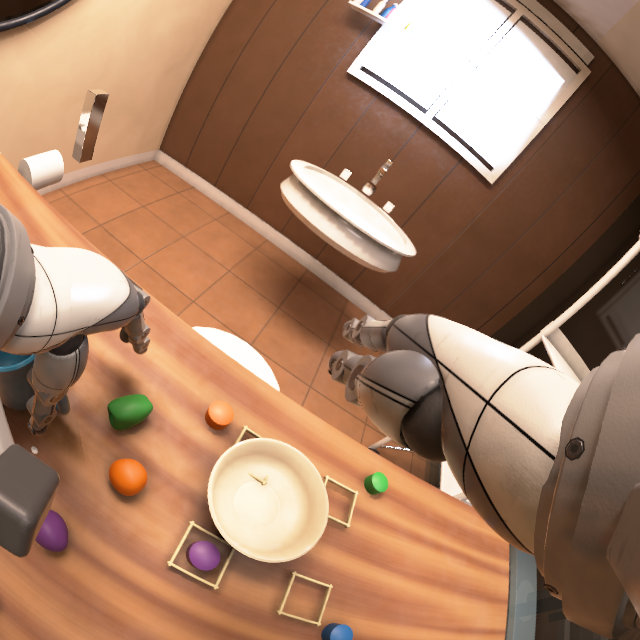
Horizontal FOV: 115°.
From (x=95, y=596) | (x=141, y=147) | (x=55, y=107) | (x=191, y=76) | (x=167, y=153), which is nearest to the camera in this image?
(x=95, y=596)

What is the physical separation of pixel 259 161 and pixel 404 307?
139.0 centimetres

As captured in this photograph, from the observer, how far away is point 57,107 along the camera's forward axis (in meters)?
0.91

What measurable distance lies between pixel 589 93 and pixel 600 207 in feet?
2.35

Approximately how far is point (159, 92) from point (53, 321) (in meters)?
2.22

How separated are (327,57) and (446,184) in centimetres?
103.1

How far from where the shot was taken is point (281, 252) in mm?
2134

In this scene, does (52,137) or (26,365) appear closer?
(26,365)

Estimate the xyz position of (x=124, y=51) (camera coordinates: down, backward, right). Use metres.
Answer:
(-1.395, -0.999, -1.015)

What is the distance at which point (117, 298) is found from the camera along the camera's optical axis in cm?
15.8

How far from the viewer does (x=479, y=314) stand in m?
2.01

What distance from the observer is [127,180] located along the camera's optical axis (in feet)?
5.54

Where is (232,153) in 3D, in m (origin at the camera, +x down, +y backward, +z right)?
(-1.114, -1.871, -0.586)

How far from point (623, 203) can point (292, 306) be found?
7.433 ft

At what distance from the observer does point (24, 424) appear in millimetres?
188

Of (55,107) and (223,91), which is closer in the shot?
(55,107)

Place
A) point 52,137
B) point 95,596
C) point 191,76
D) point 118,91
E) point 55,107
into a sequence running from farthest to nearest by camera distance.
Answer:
point 191,76 → point 118,91 → point 52,137 → point 55,107 → point 95,596

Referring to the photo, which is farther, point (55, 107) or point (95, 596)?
point (55, 107)

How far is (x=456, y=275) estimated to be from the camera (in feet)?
6.29

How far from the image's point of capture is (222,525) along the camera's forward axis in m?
0.23

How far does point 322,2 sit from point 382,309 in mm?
2089

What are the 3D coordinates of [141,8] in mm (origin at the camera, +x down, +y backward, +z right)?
(-1541, -836, -883)

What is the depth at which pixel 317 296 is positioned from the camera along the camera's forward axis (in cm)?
203.8
